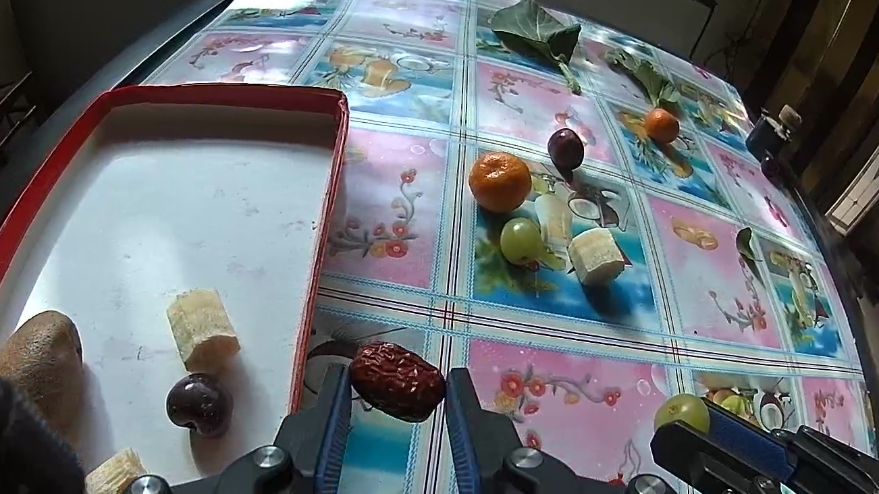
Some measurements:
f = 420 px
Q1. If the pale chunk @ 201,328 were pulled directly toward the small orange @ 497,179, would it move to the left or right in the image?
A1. right

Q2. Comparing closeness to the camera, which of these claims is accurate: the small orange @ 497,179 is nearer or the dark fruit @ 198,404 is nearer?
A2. the dark fruit is nearer

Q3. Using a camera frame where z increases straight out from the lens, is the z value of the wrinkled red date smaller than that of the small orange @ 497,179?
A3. yes

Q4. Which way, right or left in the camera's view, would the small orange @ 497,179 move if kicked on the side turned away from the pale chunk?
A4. left

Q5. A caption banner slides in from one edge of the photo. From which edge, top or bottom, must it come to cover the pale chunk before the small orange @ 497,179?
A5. bottom

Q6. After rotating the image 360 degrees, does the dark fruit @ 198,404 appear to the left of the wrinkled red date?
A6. yes

